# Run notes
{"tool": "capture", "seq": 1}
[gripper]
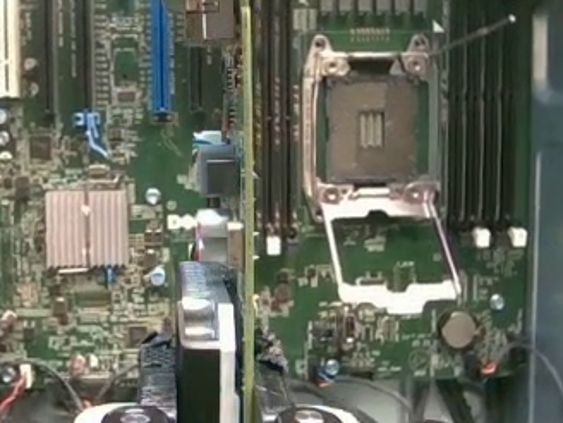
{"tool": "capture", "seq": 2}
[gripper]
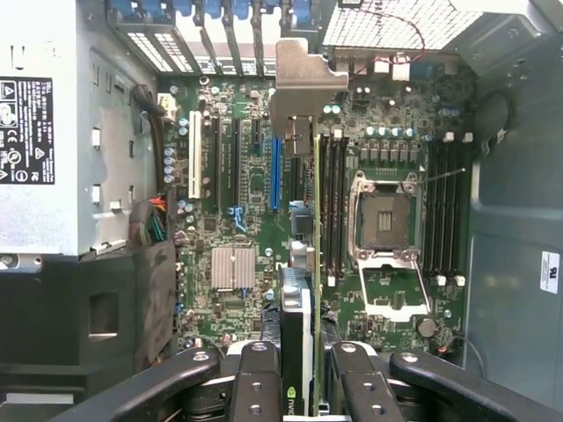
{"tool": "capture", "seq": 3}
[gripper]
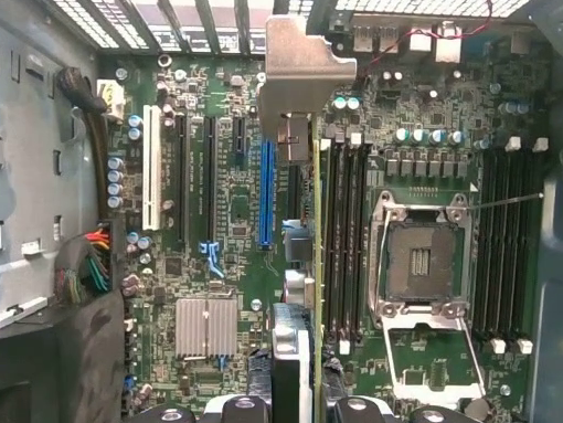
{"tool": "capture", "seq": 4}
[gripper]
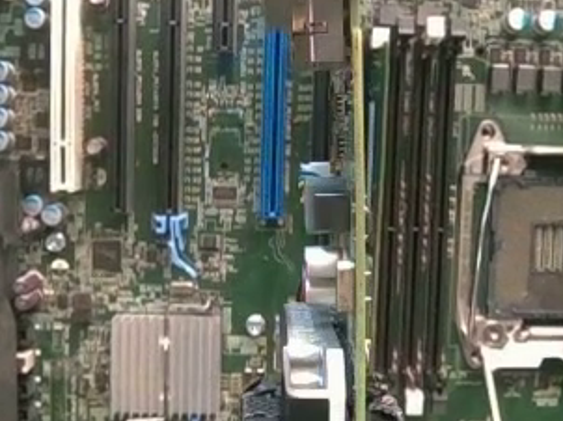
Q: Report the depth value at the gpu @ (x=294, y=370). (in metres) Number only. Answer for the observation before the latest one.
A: 0.122
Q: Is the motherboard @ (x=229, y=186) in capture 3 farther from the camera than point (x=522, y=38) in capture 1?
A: no
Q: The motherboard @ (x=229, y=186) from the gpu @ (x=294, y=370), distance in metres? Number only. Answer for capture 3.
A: 0.210
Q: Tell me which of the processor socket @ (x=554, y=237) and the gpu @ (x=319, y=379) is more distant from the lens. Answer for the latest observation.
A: processor socket
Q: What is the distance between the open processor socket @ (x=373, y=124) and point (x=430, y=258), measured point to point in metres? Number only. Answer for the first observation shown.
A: 0.083
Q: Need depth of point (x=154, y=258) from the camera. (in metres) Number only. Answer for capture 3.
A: 0.315
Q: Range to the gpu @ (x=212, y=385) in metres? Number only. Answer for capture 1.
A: 0.125
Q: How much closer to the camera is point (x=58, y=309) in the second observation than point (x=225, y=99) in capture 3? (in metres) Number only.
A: 0.104
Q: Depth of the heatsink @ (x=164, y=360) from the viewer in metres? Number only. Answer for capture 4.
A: 0.302
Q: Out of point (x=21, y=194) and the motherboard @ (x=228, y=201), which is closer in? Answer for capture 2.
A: point (x=21, y=194)
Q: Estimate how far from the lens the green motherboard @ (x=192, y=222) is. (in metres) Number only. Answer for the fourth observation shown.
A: 0.300
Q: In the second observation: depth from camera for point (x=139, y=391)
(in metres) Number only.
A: 0.081
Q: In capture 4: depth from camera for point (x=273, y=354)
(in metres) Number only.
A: 0.308
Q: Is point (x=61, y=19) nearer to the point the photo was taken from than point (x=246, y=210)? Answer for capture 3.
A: yes
